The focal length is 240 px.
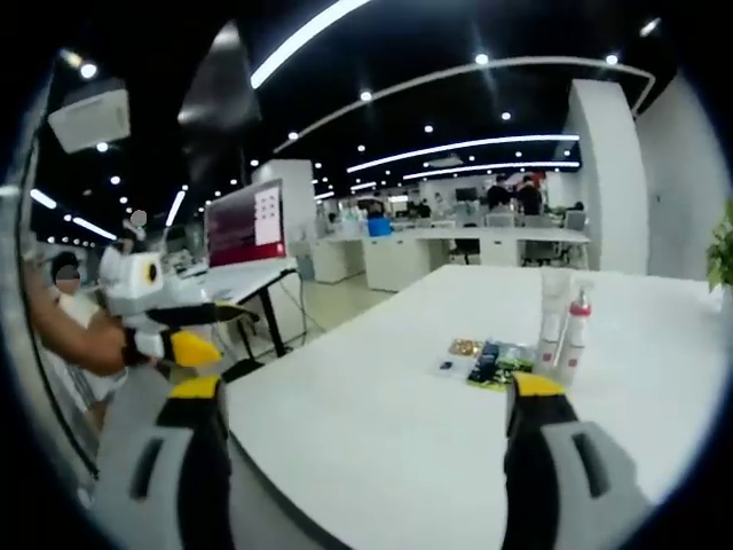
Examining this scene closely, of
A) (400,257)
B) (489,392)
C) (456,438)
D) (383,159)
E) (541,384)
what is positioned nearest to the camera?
(541,384)

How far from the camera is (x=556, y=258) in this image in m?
2.30

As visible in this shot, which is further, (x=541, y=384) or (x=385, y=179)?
(x=385, y=179)

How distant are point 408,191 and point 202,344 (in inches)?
211.89

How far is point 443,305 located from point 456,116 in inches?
154.08

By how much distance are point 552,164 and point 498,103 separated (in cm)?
260.5

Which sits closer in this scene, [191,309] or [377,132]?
[191,309]

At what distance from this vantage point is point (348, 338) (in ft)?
1.90

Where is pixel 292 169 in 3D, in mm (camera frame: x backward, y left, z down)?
(-4406, 1516, -2123)

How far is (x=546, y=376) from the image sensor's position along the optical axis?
28.9 cm

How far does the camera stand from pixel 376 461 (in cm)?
23.0

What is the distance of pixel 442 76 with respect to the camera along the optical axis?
1960 millimetres

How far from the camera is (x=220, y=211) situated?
2.121ft

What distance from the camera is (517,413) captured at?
6.7 cm

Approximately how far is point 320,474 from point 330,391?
0.18m

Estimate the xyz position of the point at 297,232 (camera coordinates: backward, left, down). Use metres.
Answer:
(-4.432, 1.339, -0.791)

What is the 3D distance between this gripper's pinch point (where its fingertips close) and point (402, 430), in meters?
0.22

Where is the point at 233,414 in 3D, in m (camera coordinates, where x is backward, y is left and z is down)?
(-0.312, 0.229, 0.242)

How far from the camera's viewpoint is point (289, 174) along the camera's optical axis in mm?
4347

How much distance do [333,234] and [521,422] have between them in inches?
155.22

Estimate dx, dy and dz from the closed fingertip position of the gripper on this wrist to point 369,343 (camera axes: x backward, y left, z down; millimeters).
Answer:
(-417, 6, 108)

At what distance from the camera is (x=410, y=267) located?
285.1 cm

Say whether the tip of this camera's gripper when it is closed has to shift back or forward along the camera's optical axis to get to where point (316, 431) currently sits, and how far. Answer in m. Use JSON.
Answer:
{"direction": "forward", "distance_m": 0.161}

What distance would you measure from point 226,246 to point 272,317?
0.28 metres

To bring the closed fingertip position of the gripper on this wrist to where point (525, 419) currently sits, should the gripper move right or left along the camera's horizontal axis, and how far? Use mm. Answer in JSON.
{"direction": "right", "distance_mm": 46}

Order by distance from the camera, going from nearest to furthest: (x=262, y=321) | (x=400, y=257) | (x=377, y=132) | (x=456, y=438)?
(x=456, y=438) → (x=262, y=321) → (x=400, y=257) → (x=377, y=132)
